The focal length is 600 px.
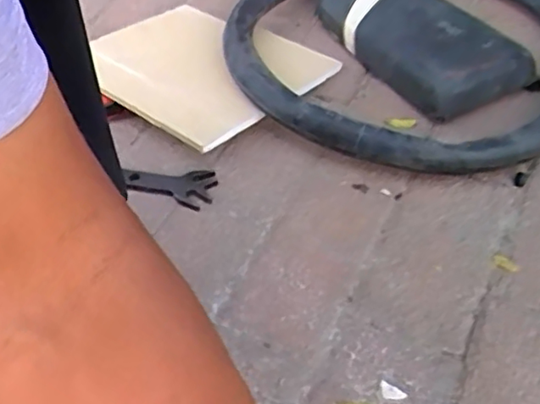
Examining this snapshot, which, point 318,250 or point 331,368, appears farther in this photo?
point 318,250

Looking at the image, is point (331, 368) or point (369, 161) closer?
point (331, 368)

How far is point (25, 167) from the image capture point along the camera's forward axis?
0.17 metres

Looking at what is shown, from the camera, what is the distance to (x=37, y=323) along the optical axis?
7.49 inches

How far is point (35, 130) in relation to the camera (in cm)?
17.5

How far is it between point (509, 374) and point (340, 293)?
14.7 cm

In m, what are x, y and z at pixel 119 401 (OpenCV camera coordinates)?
(-0.049, 0.065, 0.194)

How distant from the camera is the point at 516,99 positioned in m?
0.68

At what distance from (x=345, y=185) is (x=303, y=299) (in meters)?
0.15

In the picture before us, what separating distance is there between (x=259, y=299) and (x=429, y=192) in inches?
8.13

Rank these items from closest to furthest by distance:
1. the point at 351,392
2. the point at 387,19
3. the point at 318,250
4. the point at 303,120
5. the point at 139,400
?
the point at 139,400, the point at 351,392, the point at 318,250, the point at 303,120, the point at 387,19

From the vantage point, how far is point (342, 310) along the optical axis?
1.682ft

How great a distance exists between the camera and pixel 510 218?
22.24 inches

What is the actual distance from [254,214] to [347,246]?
100mm

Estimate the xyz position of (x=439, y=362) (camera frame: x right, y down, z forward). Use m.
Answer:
(0.133, 0.127, 0.471)

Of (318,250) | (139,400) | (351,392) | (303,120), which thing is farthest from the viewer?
(303,120)

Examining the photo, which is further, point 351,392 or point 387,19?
point 387,19

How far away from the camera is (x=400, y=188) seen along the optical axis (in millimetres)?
606

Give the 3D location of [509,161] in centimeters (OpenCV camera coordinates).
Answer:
(23.6, -4.0, 59.2)

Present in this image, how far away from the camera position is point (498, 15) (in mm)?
841

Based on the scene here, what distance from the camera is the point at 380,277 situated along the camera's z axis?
528 millimetres

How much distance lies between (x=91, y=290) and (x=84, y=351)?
0.066 feet

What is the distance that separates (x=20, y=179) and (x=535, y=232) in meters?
0.49
